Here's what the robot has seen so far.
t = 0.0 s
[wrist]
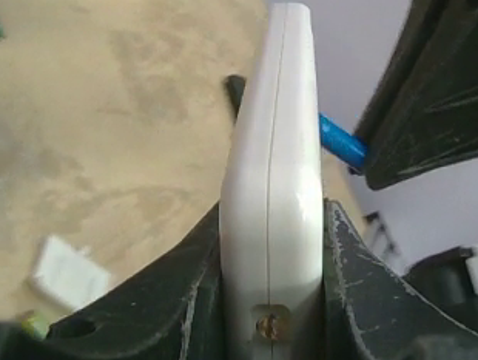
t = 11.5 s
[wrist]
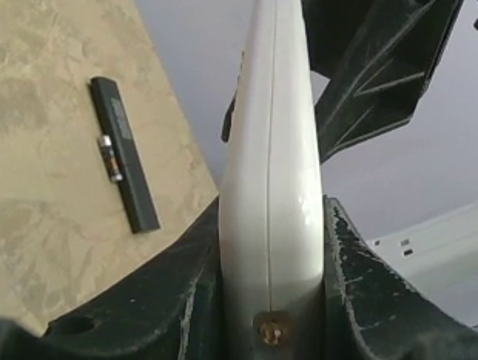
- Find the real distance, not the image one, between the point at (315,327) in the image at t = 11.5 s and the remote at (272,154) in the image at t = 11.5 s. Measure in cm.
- Roughly 2.9 centimeters
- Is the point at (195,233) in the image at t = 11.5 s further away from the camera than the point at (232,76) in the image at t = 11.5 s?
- No
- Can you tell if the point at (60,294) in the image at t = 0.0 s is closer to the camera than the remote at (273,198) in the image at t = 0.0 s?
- No
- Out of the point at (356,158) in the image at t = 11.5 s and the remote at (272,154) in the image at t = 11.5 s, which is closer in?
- The remote at (272,154) in the image at t = 11.5 s
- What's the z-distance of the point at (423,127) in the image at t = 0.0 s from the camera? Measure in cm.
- Roughly 22.7 centimeters
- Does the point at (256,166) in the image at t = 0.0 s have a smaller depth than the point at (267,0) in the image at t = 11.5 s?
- Yes
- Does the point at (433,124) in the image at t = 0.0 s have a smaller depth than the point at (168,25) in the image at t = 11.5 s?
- Yes
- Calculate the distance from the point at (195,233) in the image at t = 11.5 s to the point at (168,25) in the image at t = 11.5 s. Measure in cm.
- Roughly 74.3 centimeters
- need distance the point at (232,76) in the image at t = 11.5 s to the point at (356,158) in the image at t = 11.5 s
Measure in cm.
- Roughly 20.6 centimeters
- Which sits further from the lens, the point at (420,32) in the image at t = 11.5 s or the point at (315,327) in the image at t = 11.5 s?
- The point at (420,32) in the image at t = 11.5 s
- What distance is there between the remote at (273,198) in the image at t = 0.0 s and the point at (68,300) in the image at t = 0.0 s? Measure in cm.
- Roughly 26.3 centimeters
